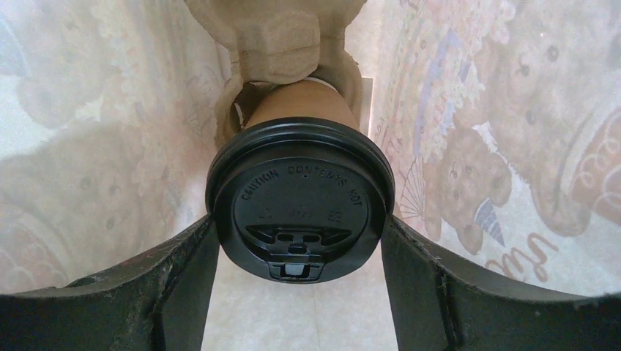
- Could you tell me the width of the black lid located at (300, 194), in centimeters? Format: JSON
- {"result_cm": 8.2}
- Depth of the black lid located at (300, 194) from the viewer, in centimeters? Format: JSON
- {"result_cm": 13.5}
